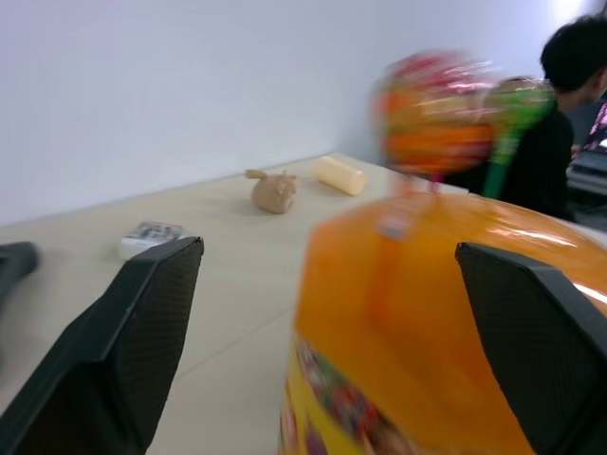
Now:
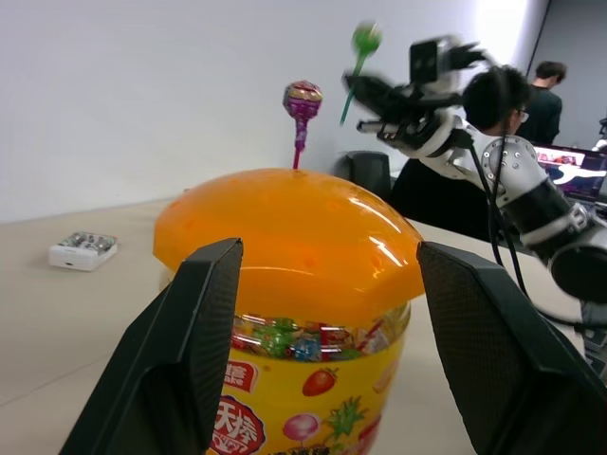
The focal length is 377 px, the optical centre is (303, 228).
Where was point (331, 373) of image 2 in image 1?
moved
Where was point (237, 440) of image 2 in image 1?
out of view
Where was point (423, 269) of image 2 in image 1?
on the gripper
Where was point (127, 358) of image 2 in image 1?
on the gripper
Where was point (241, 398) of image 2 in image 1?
out of view
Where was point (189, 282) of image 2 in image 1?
on the gripper
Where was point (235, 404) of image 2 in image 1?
out of view
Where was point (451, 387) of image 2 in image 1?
on the gripper
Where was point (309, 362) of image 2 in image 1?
moved
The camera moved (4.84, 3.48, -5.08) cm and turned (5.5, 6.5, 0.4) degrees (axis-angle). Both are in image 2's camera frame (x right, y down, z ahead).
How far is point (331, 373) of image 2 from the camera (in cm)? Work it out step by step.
In image 1: it moved, so can't triangulate
Estimated depth: about 14.2 cm
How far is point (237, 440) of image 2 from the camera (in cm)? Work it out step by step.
In image 1: out of view, so can't triangulate
Estimated depth: about 15.0 cm
